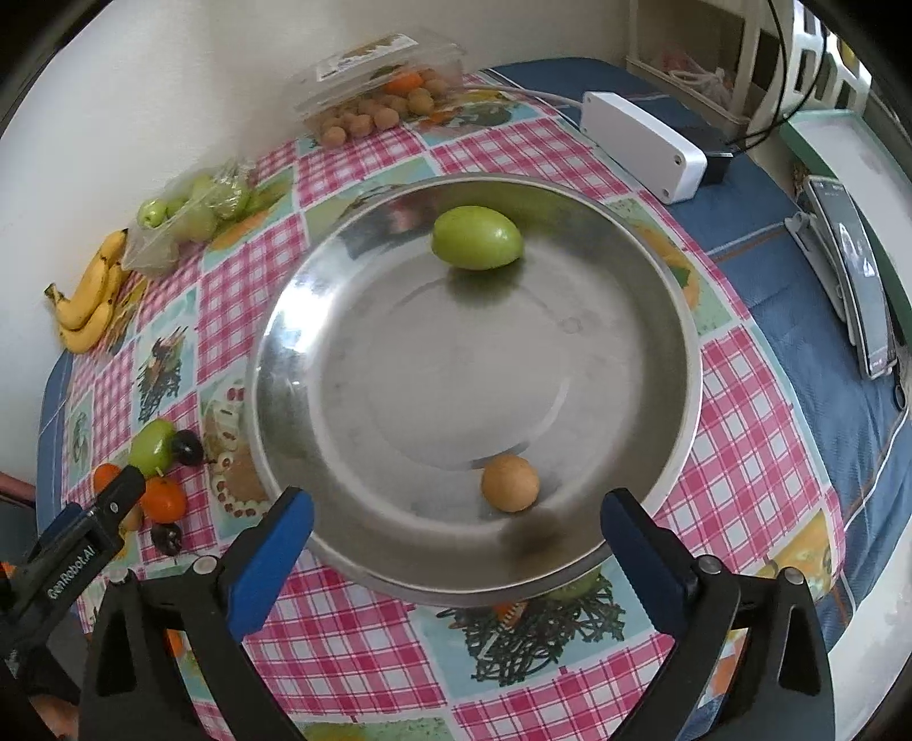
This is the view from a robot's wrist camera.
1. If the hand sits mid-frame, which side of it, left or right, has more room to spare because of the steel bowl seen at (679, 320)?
left
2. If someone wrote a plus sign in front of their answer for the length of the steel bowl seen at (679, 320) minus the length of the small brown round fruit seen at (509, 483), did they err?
no
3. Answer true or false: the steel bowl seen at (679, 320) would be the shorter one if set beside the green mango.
false
